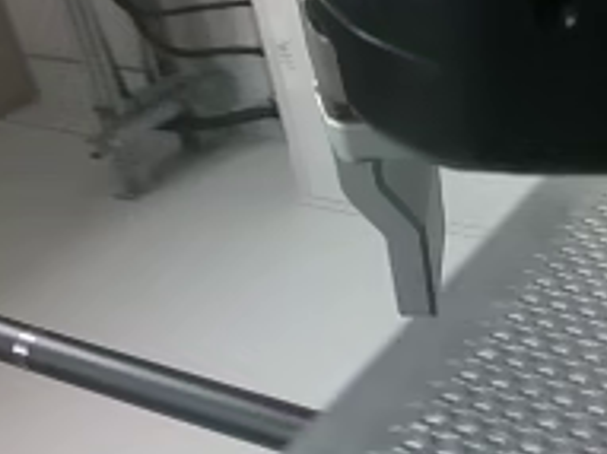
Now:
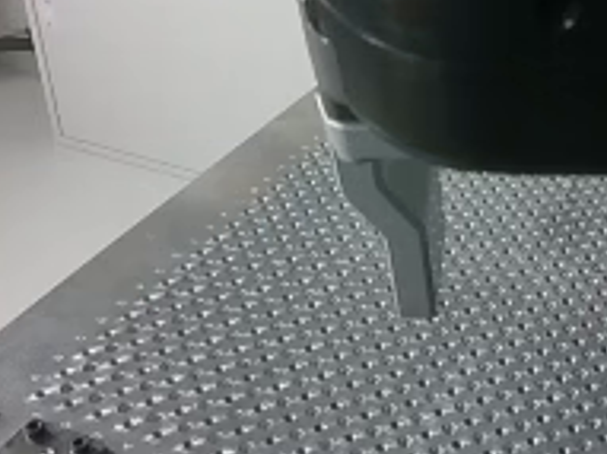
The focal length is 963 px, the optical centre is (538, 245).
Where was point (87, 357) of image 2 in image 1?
[427, 426]
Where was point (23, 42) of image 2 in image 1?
[267, 111]
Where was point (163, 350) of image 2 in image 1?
[510, 415]
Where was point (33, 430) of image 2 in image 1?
out of view
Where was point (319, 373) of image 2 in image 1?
out of view
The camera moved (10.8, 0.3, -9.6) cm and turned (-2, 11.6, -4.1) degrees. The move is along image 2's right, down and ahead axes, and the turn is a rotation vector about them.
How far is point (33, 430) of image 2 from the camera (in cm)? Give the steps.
Same point in image 1: out of view, so can't triangulate
Depth: about 54.4 cm
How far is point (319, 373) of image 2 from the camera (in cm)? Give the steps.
Same point in image 1: out of view, so can't triangulate
Depth: about 61.0 cm
